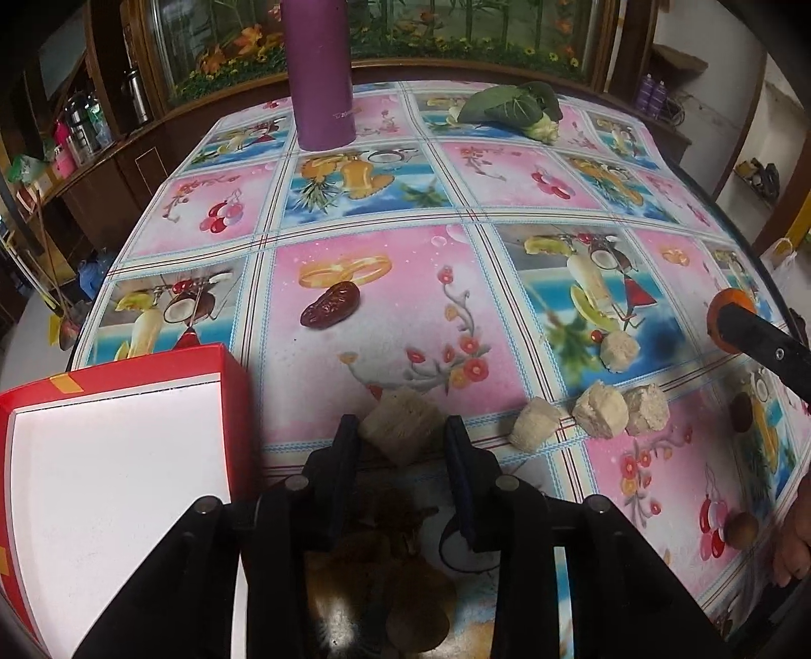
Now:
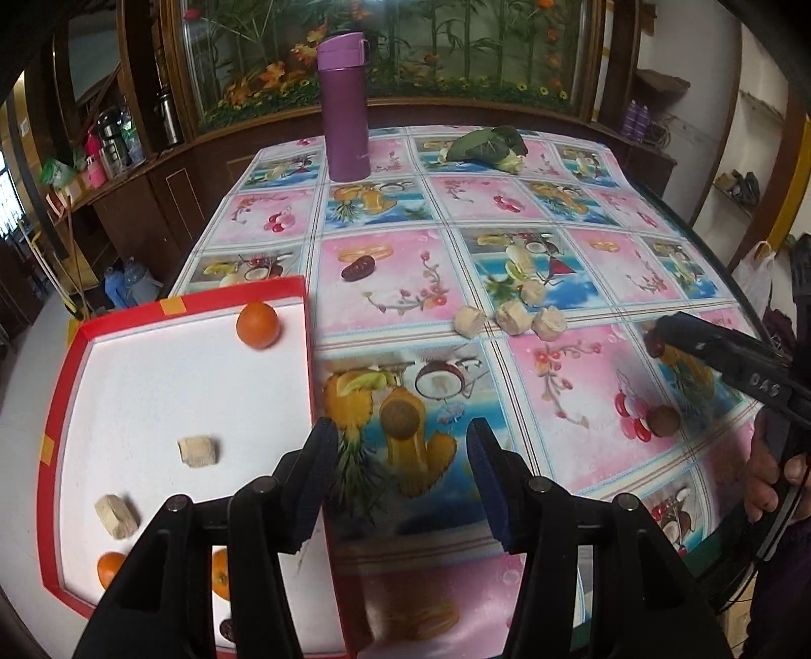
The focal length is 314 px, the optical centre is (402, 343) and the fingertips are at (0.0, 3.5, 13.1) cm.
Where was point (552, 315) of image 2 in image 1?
[653, 402]
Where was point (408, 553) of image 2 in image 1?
out of view
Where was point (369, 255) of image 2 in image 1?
[348, 279]
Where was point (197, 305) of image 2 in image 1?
[92, 384]
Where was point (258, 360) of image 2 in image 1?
[172, 482]
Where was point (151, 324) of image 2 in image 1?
[53, 402]
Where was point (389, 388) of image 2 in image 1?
[395, 559]
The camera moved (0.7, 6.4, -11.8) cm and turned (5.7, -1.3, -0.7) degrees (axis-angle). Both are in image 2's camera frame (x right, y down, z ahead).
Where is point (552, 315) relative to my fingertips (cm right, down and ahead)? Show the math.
Match in image 1: (653, 402)
Lens distortion: too large to triangulate
Estimated depth ≈ 22.7 cm
Right of the camera ≈ 11.9 cm
Down from the camera ≈ -2.2 cm
Offset = (right, down, depth) - fingertips = (11.9, -2.2, 22.7) - (0.0, 3.5, 13.1) = (11.9, -5.7, 9.6) cm
If I closed now, would that point be between the fingertips? no
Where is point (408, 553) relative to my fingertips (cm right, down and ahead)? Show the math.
Match in image 1: out of view, so can't triangulate
Estimated depth ≈ 14.5 cm
Right of the camera ≈ 0.3 cm
Down from the camera ≈ 11.6 cm
Offset = (right, down, depth) - fingertips = (0.3, 11.6, 14.5) - (0.0, 3.5, 13.1) = (0.3, 8.1, 1.4) cm
If I closed now, would that point be between the fingertips? no
